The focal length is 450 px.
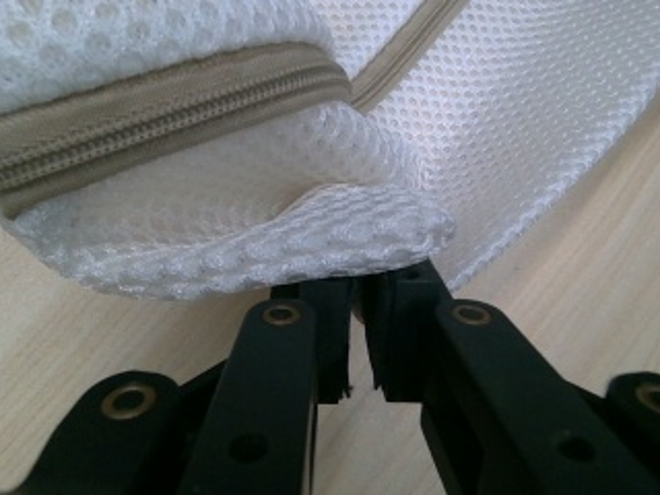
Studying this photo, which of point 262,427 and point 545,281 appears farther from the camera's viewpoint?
point 545,281

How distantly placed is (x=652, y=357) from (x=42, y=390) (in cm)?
18.6

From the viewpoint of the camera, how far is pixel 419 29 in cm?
14.8

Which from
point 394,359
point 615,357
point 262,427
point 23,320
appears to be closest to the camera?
point 262,427

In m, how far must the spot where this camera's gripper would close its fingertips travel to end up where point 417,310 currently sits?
0.033

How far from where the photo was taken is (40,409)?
0.392 feet

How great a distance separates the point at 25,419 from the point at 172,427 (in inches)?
3.55

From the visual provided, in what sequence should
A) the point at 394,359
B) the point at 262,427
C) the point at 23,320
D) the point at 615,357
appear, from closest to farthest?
the point at 262,427, the point at 394,359, the point at 23,320, the point at 615,357

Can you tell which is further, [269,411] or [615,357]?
[615,357]

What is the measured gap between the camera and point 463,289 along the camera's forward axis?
0.133 metres

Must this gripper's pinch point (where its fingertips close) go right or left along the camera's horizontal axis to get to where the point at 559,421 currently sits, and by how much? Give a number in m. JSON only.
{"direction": "right", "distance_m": 0.019}

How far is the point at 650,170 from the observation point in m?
0.159

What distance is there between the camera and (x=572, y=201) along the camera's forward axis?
0.499 ft

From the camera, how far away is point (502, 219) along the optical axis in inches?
5.08

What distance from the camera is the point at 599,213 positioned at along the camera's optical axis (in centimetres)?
15.3

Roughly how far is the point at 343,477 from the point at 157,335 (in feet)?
0.220

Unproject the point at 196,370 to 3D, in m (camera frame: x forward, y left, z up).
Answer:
(0.127, 0.038, -0.035)

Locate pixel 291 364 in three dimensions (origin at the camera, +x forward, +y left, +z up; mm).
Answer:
(62, 5, -16)

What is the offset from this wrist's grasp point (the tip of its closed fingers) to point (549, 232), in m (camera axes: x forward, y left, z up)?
(0.037, -0.065, 0.007)

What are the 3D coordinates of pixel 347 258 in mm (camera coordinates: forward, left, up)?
(85, -3, -2)

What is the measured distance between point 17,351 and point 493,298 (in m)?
0.140

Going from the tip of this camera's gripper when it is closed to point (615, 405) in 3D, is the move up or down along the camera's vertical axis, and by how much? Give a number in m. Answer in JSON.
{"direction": "down", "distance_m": 0.018}

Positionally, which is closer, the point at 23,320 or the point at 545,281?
the point at 23,320

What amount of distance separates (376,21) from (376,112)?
0.029 meters

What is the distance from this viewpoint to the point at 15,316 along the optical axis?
122mm

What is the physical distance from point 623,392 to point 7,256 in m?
0.147

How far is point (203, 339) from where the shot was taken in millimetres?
128
